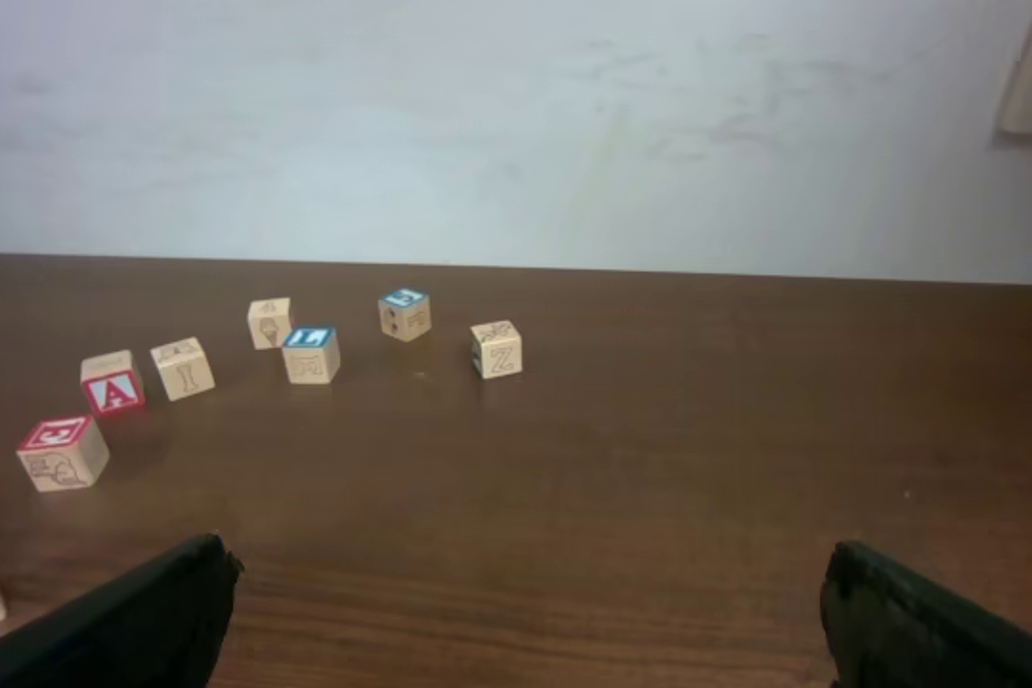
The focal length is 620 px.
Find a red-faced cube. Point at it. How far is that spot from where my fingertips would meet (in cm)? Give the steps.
Where the fingertips would meet: pixel (522, 569), depth ≈ 9.5 cm
Red-faced cube: pixel (111, 381), depth ≈ 41.0 cm
Ahead = object depth - fingertip depth = 41.0 - 9.5 = 31.5 cm
Right of the fingertips ≈ -27.5 cm
Down from the fingertips ≈ -0.9 cm
Distance = √(ahead² + right² + down²) = √(31.5² + (-27.5)² + (-0.9)²) = 41.8 cm
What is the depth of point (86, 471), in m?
0.355
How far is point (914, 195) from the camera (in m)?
0.561
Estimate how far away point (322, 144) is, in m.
0.589
